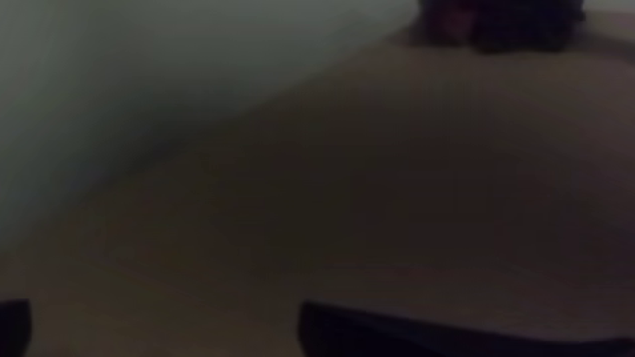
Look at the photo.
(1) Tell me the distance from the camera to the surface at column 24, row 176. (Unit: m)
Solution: ~0.564 meters
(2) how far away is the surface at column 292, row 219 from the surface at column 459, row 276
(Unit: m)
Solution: ~0.134 meters
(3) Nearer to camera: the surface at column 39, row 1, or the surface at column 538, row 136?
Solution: the surface at column 538, row 136
